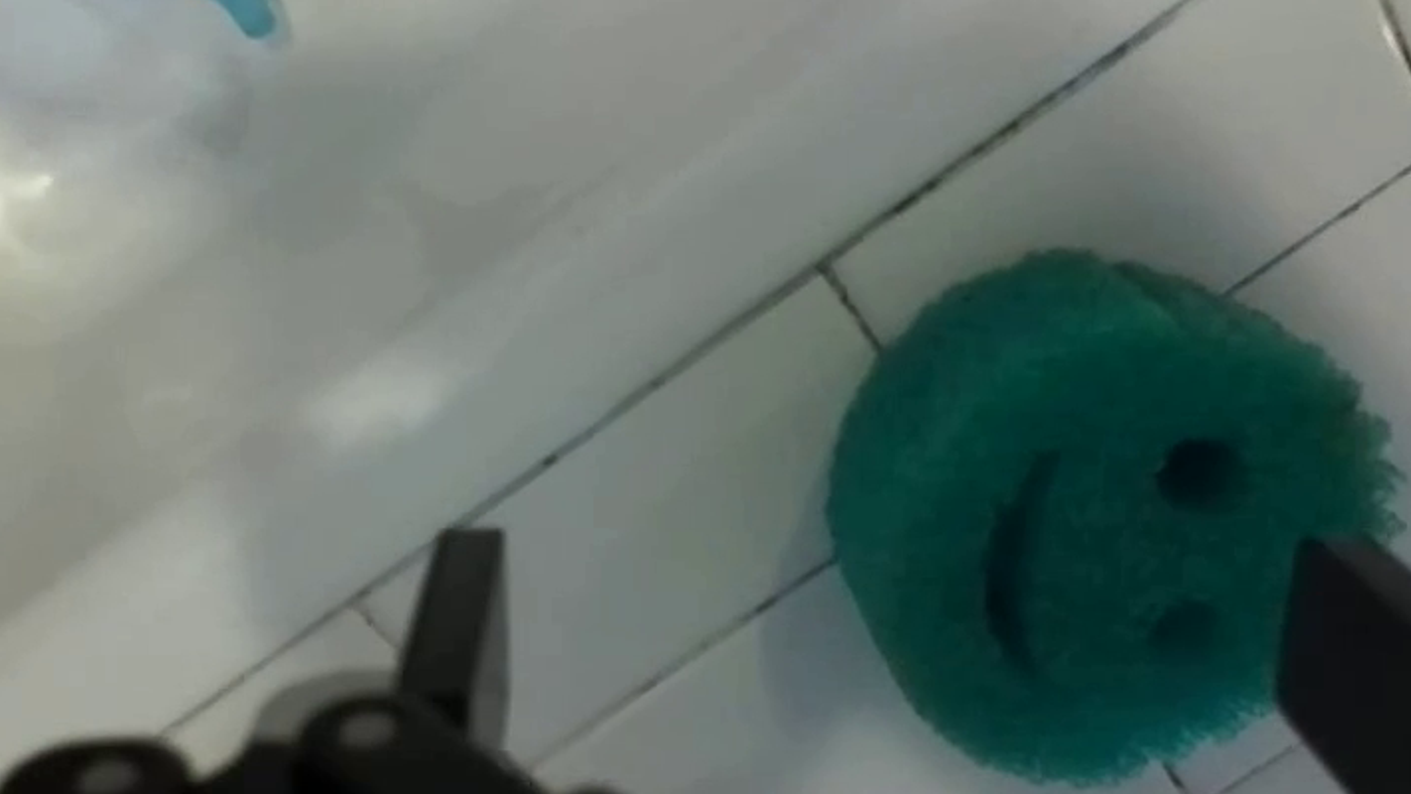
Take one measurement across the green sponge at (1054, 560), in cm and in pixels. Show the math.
Physical span ≈ 9.3 cm
Opposite edges: (935, 730), (1237, 301)
Apparent span = sqrt((1237 - 935)^2 + (730 - 301)^2) = 525 px
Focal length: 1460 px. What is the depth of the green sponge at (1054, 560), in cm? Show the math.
Depth = focal length * physical span / apparent span = 1460 * 9.3 / 525 = 25.9 cm
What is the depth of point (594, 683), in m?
0.30
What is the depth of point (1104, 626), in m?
0.26
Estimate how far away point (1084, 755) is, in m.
0.27
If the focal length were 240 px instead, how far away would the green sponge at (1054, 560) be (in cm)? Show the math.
Depth = focal length * physical span / apparent span = 240 * 9.3 / 525 = 4.3 cm
